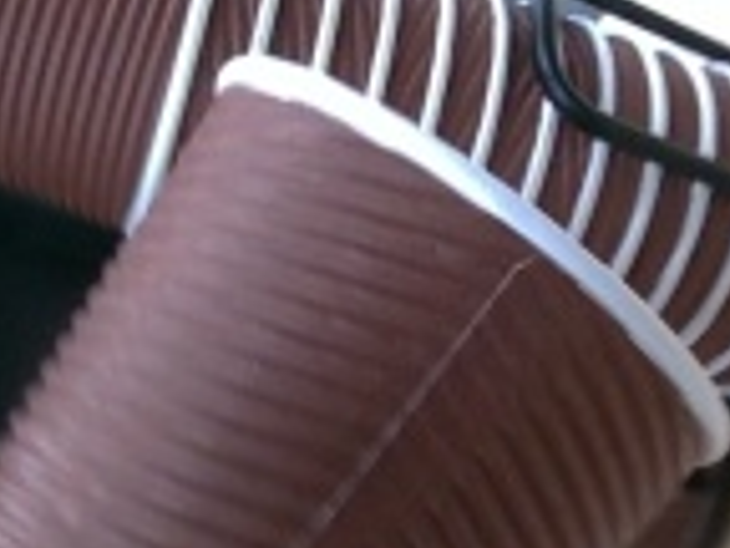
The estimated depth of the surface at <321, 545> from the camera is 12.2 centimeters.
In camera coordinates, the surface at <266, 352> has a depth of 12.5 centimeters.
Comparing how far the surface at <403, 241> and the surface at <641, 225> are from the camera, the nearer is the surface at <403, 241>.
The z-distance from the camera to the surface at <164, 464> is 12.6 centimeters.
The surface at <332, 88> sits 13.2 centimeters from the camera.
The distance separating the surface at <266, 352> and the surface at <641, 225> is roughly 15.8 centimeters.
